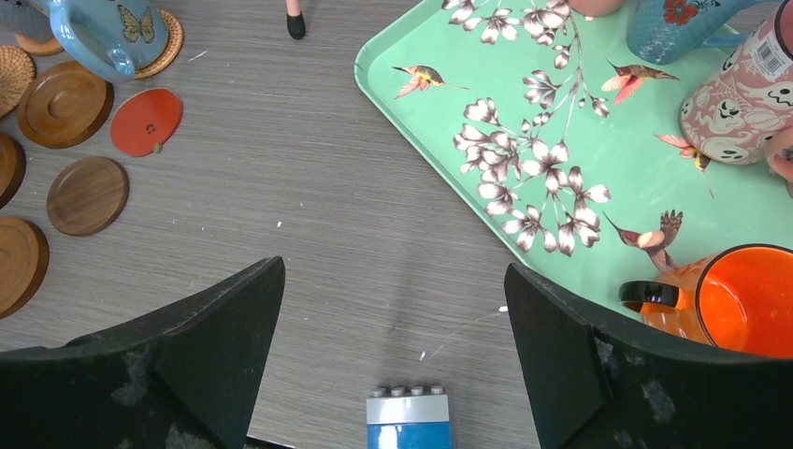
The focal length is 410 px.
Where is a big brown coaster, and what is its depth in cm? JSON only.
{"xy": [89, 191], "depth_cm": 42.8}
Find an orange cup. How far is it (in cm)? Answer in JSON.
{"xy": [717, 301], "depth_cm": 32.5}
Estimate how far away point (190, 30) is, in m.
0.481
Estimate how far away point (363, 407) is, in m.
0.345
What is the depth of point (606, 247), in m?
0.355
